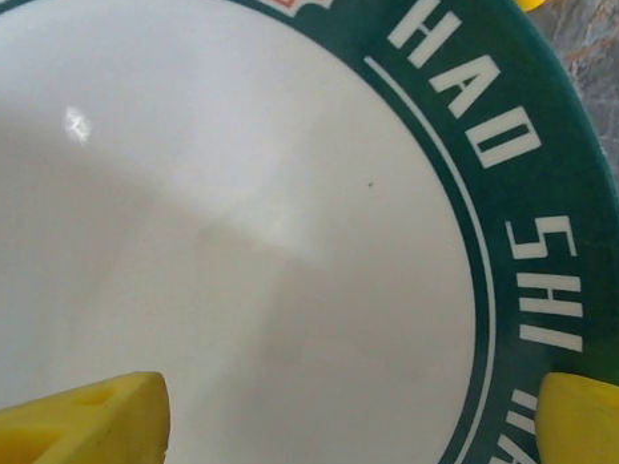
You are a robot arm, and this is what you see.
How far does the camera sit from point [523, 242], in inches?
3.5 in
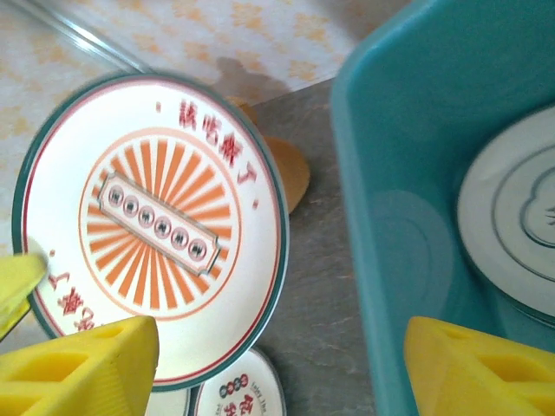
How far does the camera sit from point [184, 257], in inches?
8.1 in
